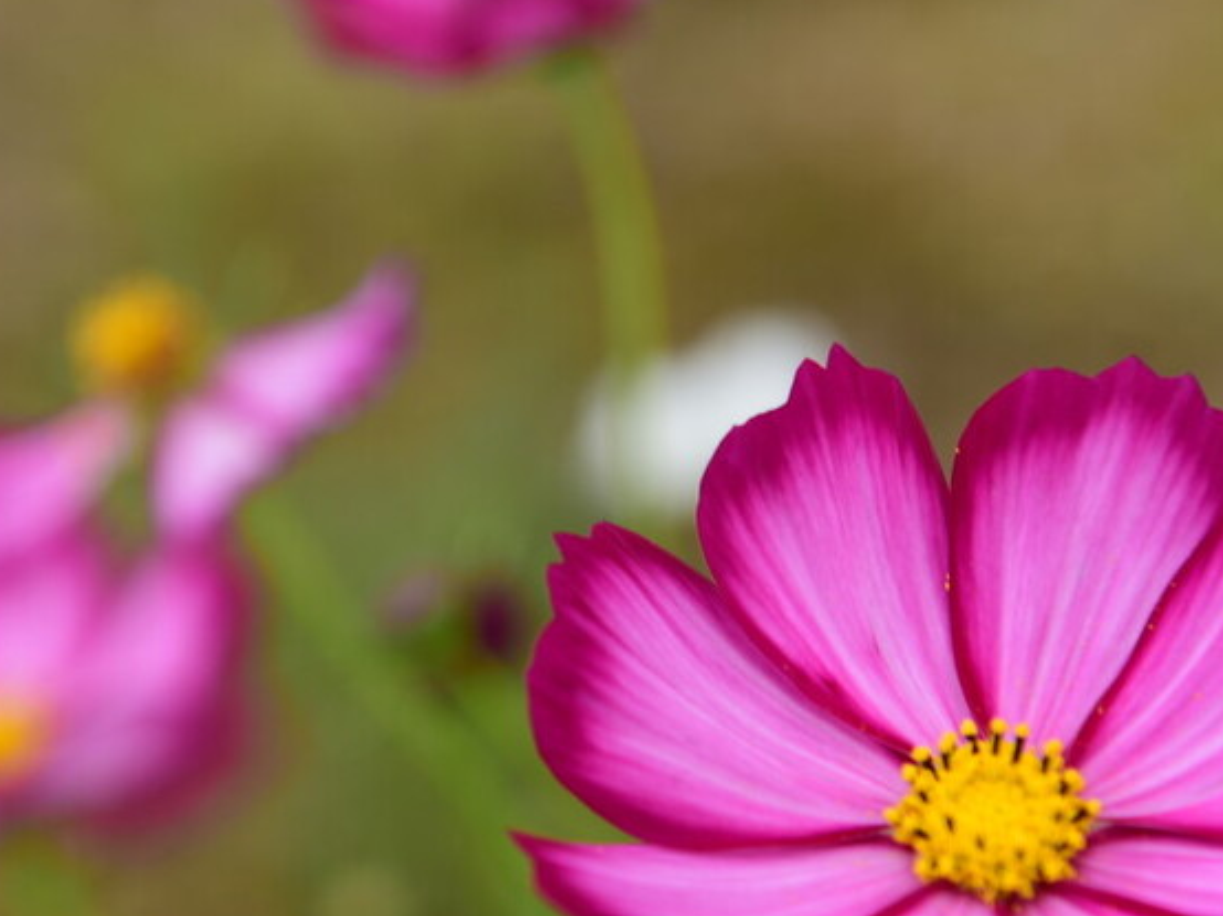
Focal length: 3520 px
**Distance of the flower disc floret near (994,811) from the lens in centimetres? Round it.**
Approximately 28 centimeters.

